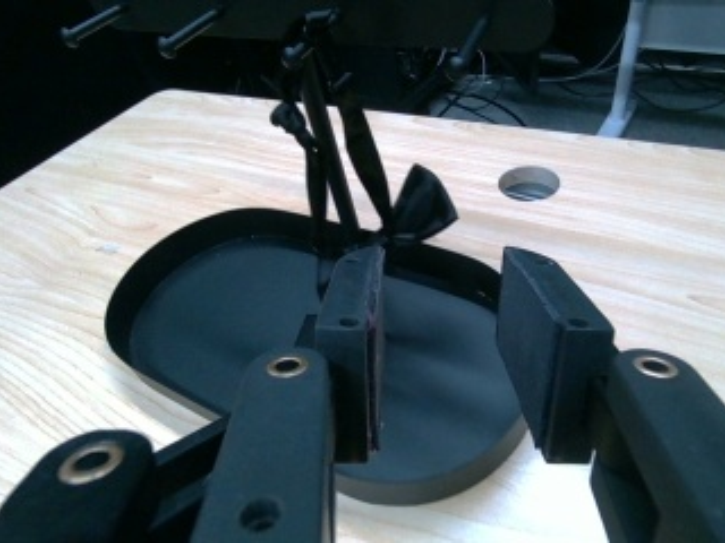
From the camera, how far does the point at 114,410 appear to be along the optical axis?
322 mm

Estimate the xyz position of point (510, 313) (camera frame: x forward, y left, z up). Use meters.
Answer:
(0.097, -0.030, -0.008)

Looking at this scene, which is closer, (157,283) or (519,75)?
(157,283)

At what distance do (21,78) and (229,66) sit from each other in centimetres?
64.4

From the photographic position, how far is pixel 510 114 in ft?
5.430

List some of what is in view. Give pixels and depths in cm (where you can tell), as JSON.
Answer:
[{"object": "bow tie", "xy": [422, 204]}, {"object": "tray", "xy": [218, 329], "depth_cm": 35.0}]

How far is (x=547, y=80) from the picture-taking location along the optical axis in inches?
69.84

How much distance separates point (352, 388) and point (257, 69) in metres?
1.659

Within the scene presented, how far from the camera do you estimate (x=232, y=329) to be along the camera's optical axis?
13.66 inches

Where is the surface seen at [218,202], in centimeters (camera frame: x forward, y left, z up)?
(47.0, 13.2, 6.4)

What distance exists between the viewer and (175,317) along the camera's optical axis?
0.367 m

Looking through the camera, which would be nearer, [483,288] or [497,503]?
[497,503]

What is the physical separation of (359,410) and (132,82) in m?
1.318

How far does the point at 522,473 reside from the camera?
0.237 meters

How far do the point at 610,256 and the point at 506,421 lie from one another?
5.74 inches

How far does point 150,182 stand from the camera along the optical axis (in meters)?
0.524

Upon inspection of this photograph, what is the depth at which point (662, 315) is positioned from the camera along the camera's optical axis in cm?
28.1

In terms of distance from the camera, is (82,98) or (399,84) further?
(399,84)
